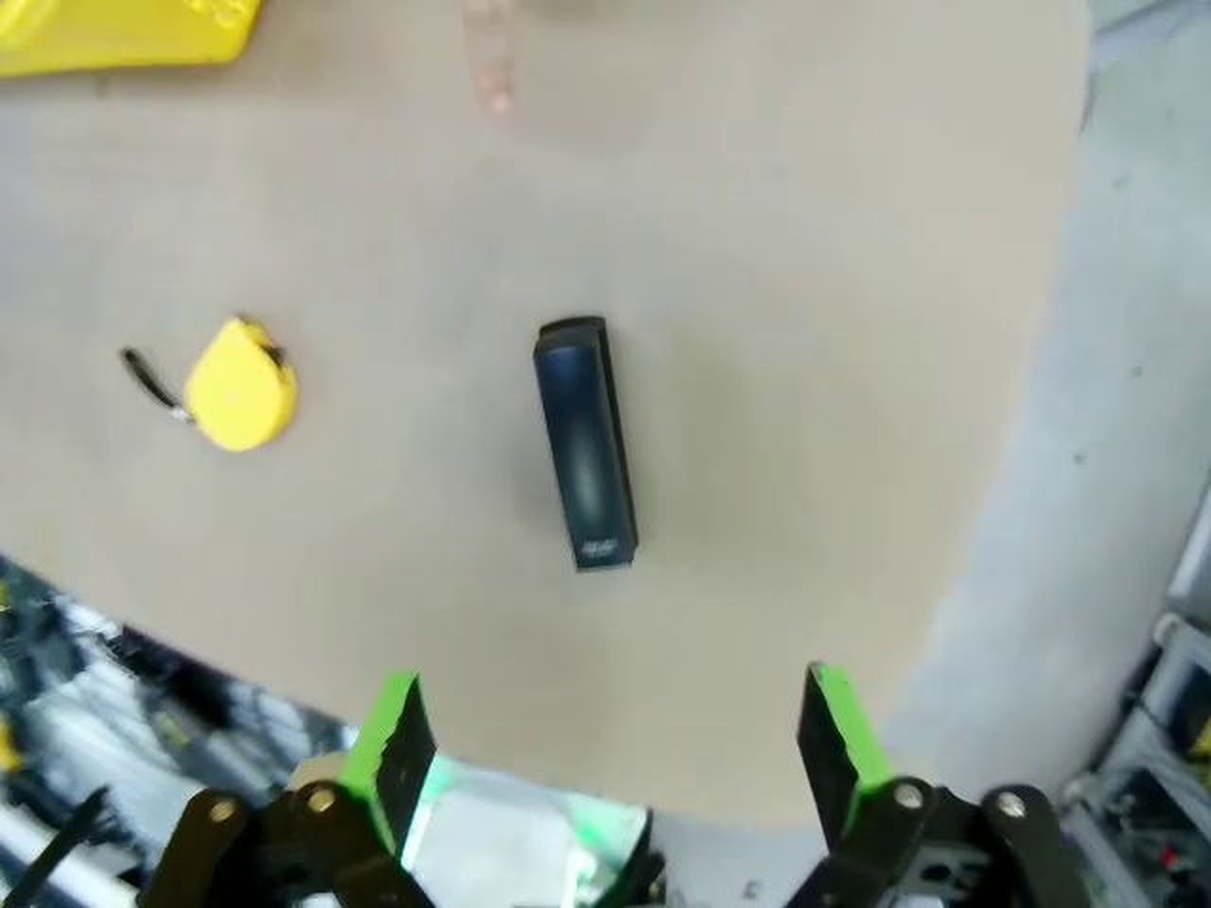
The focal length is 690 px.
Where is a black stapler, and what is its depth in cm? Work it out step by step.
Location: (583, 445)
Edges: (550, 449), (622, 438)
Size in the image = √((622 - 550)² + (449 - 438)²) = 73 px
Actual size ≈ 3.1 cm
Distance = focal length × actual size / size in the image = 690 × 3.1 / 73 = 29.3 cm
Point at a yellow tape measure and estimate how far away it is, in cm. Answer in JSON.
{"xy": [237, 384], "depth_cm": 32.6}
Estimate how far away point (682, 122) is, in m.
0.306
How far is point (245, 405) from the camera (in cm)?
32.8
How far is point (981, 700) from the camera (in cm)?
136.5
